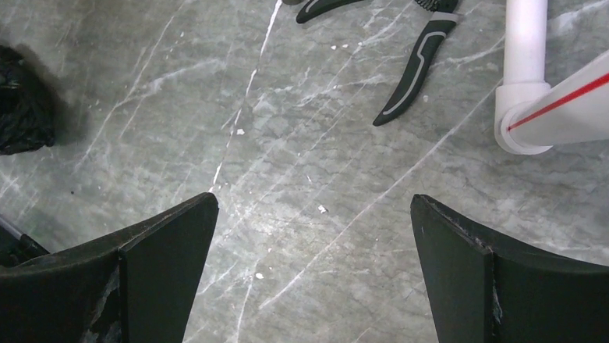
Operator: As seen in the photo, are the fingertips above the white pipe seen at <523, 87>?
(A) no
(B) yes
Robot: A
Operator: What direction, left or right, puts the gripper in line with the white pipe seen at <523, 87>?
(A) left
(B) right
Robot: B
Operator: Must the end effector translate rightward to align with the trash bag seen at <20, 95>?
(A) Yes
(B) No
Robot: B
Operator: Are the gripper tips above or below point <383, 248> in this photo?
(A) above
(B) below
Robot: A
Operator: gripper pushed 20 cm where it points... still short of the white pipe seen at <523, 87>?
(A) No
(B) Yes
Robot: A
